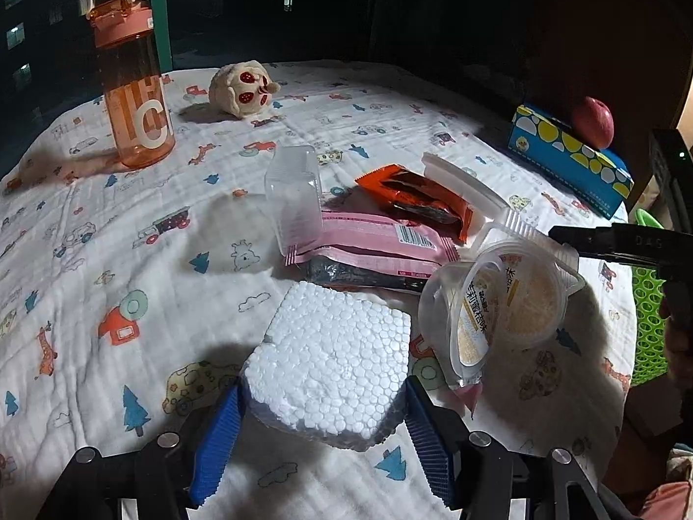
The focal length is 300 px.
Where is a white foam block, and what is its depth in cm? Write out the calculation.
Pixel: (326, 374)
Edge pixels: (260, 344), (400, 389)
Size in pixels = √((400 - 260)² + (389 - 344)²) = 147 px
Physical size ≈ 5.9 cm
Depth = focal length · physical size / size in pixels = 300 · 5.9 / 147 = 12.0 cm
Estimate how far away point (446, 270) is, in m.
0.150
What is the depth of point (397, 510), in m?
0.121
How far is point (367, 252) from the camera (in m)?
0.193
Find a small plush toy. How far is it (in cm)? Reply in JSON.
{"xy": [241, 89], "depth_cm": 31.5}
